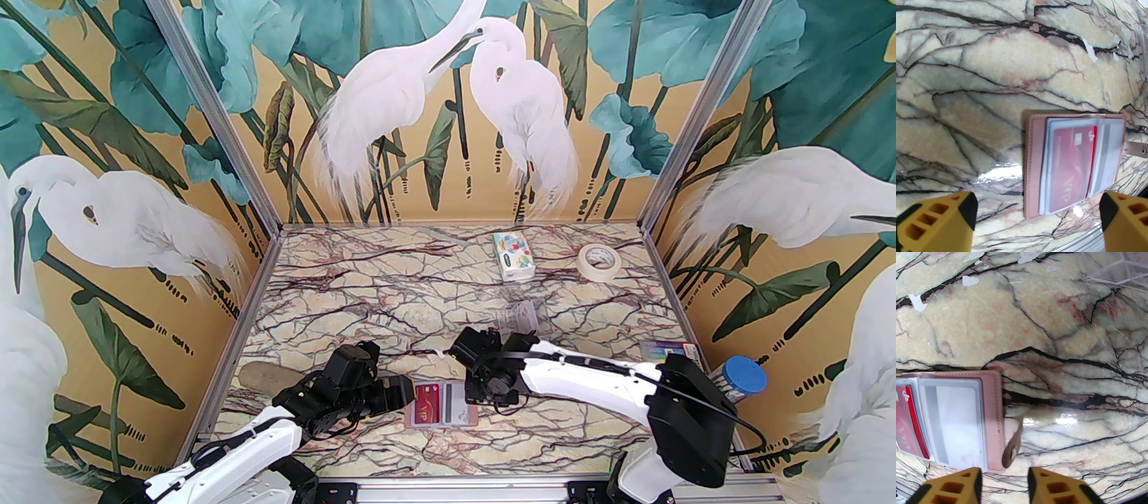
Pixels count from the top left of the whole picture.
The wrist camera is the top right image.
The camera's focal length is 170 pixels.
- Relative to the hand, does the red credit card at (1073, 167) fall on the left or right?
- Right, judging by the image.
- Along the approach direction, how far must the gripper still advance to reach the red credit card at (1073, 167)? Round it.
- 0.05 m more.
